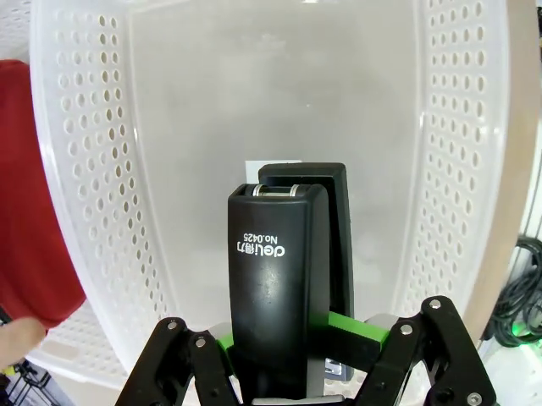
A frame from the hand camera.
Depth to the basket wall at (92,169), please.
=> Close to 6.0 inches.
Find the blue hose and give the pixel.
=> I can't spot any blue hose.
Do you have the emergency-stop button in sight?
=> Nope.
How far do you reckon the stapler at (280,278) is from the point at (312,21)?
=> About 5.8 inches, straight-line.
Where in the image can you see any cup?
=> I can't tell, because I don't see any cup.
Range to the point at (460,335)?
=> Somewhere near 3.4 inches.
